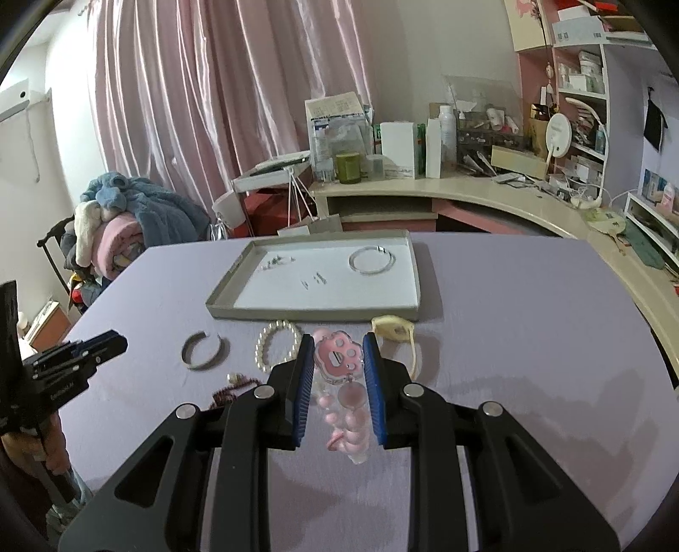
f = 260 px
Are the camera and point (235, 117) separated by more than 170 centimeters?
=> no
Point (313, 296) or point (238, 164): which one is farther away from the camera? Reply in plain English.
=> Given point (313, 296) and point (238, 164), the farther one from the lens is point (238, 164).
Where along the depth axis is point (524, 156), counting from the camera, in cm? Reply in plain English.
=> Measured from the camera, point (524, 156) is 68.0 centimeters away.
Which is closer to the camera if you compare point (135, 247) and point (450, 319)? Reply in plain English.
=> Looking at point (135, 247) and point (450, 319), what sits nearer the lens is point (450, 319).
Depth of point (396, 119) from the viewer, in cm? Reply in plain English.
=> Point (396, 119) appears at a camera distance of 95.8 centimeters.
